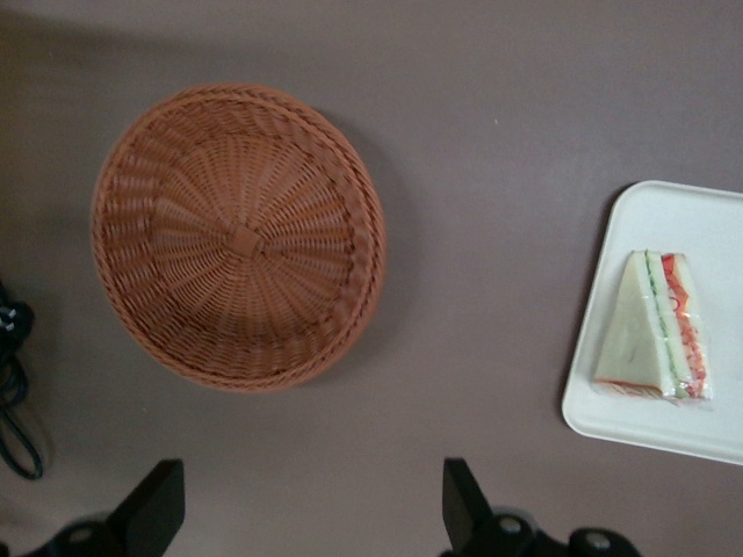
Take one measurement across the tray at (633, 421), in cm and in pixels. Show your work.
Physical size ≈ 26.9 cm
Opposite edges: (650, 446), (689, 186)
Size in pixels = √((689 - 650)² + (446 - 186)²) = 263 px
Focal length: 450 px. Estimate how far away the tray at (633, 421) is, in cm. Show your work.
Depth = focal length × physical size / size in pixels = 450 × 26.9 / 263 = 46.0 cm
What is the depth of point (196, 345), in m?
0.475
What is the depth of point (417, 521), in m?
0.515
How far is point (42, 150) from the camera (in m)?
0.492
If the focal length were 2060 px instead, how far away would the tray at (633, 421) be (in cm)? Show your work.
Depth = focal length × physical size / size in pixels = 2060 × 26.9 / 263 = 210.7 cm
